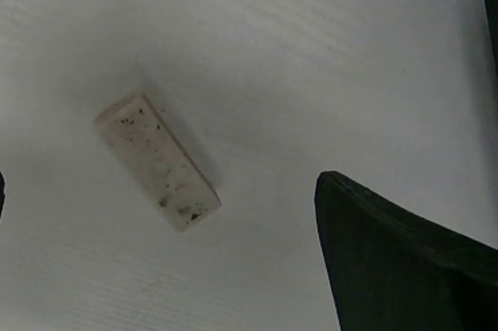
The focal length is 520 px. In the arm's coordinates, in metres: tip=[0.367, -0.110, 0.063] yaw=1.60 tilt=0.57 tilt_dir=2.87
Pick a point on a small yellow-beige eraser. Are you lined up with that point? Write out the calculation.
Small yellow-beige eraser: pixel (134, 131)
Going straight down, the gripper lands at: (140, 135)
Offset right in the image ≈ -0.002 m
Offset up in the image ≈ 0.001 m
Image right, in the arm's axes = (cos(yaw), sin(yaw)) = (cos(1.60), sin(1.60)) = (-0.029, 1.000)
Image up, in the arm's axes = (-sin(yaw), cos(yaw)) = (-1.000, -0.029)
Move = offset right × image right + offset up × image up = -0.002 × (-0.029, 1.000) + 0.001 × (-1.000, -0.029) = (-0.001, -0.002) m
Target = tip + move = (0.367, -0.110) + (-0.001, -0.002) = (0.366, -0.112) m
Length of the move = √((-0.001)² + (-0.002)²) = 0.002 m
Lined up (within 0.02 m)? 0.002 < 0.02, so yes
